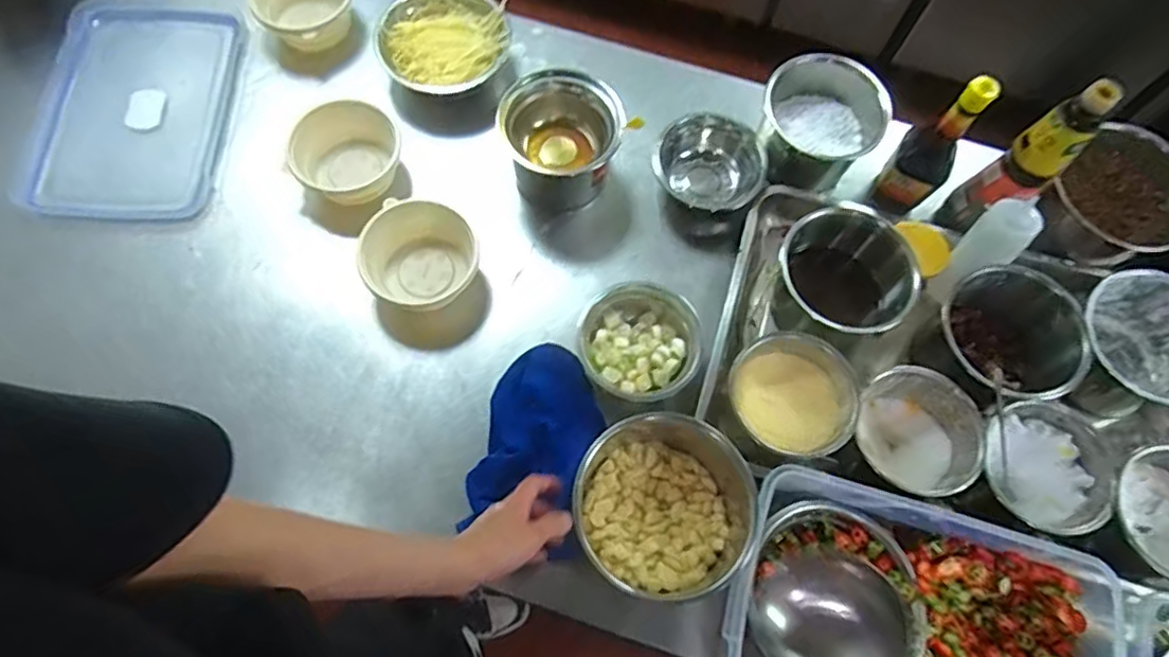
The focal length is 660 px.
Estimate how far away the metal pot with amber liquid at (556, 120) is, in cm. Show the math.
Edge pixels: (559, 67), (559, 212)
Actual size ≈ 19.1 cm
Size in the image = 212 - 67 = 145 px
Distance = focal length · actual size / size in the image = 660 · 19.1 / 145 = 86.9 cm
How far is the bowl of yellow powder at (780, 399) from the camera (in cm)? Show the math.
Edge pixels: (721, 393), (860, 393)
Actual size ≈ 16.1 cm
Size in the image = 860 - 721 = 139 px
Distance = focal length · actual size / size in the image = 660 · 16.1 / 139 = 76.4 cm
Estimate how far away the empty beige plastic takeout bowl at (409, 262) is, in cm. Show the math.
Edge pixels: (355, 255), (479, 255)
Actual size ≈ 15.6 cm
Size in the image = 479 - 355 = 124 px
Distance = focal length · actual size / size in the image = 660 · 15.6 / 124 = 83.0 cm
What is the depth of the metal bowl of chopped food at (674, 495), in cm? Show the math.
Edge pixels: (663, 413), (663, 601)
Actual size ≈ 19.9 cm
Size in the image = 601 - 413 = 188 px
Distance = focal length · actual size / size in the image = 660 · 19.9 / 188 = 69.9 cm
